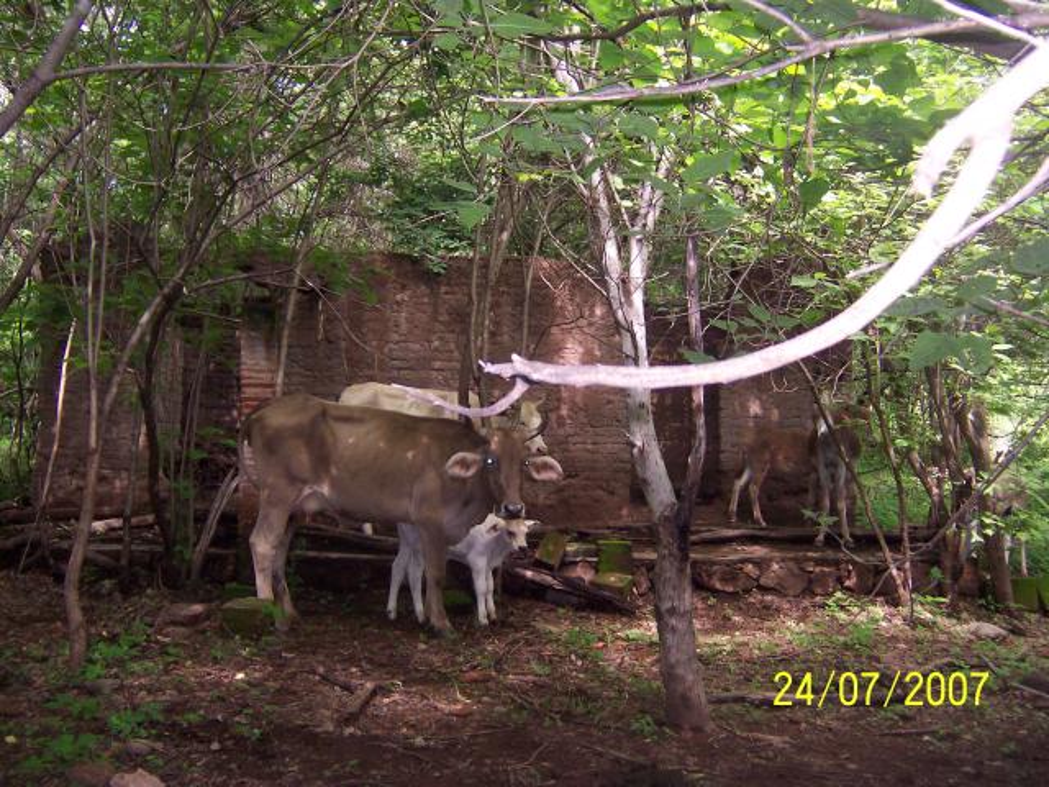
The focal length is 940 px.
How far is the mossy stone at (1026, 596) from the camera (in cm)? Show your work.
Edges: (1030, 576), (1030, 611)
Real size ≈ 33.5 cm
Size in pixels = 611 − 576 = 35 px
Distance from the camera = focal length × real size / size in pixels = 940 × 33.5 / 35 = 899.7 cm
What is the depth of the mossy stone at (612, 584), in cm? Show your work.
Edges: (592, 577), (635, 594)
Real size ≈ 38.2 cm
Size in pixels = √((635 − 592)² + (594 − 577)²) = 46 px
Distance from the camera = focal length × real size / size in pixels = 940 × 38.2 / 46 = 780.6 cm
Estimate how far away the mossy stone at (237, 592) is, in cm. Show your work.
Edges: (222, 592), (254, 589)
Real size ≈ 25.8 cm
Size in pixels = √((254 − 222)² + (592 − 589)²) = 32 px
Distance from the camera = focal length × real size / size in pixels = 940 × 25.8 / 32 = 757.9 cm
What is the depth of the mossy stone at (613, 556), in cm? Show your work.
Edges: (597, 557), (633, 557)
Real size ≈ 30.6 cm
Size in pixels = 633 − 597 = 36 px
Distance from the camera = focal length × real size / size in pixels = 940 × 30.6 / 36 = 799.0 cm
